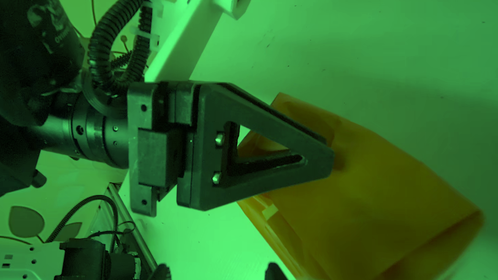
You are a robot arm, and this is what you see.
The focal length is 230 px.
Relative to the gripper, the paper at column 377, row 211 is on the right.
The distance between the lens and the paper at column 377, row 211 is 11.4 cm.
